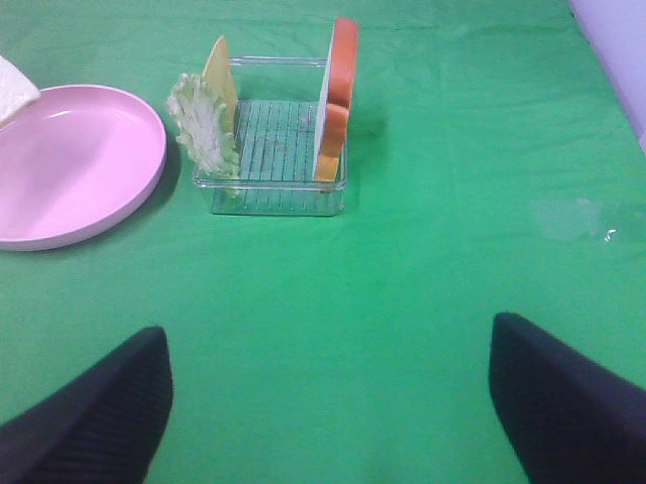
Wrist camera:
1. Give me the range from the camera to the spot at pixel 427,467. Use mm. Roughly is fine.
Looks like 326 millimetres.
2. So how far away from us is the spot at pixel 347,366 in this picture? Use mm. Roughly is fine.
It's 369 millimetres away.
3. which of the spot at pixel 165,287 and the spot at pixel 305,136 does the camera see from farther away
That would be the spot at pixel 305,136.
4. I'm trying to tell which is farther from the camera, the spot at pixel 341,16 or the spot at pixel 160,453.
It would be the spot at pixel 341,16.
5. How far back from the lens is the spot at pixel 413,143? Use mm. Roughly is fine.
It's roughly 529 millimetres from the lens.
